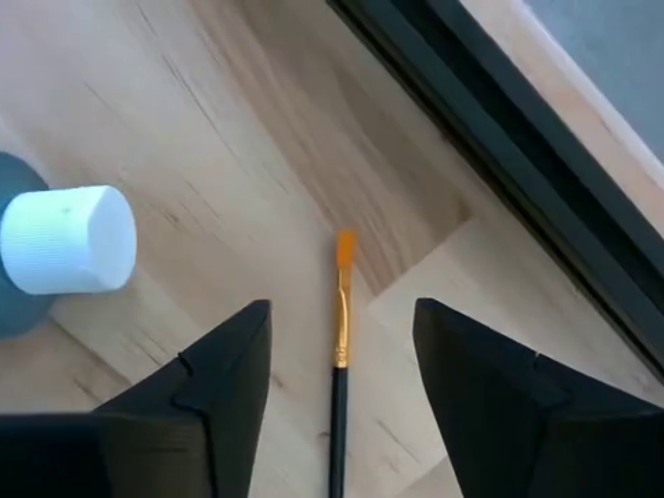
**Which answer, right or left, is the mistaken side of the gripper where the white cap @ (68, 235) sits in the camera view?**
right

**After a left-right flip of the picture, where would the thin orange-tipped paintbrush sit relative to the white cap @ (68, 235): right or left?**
left

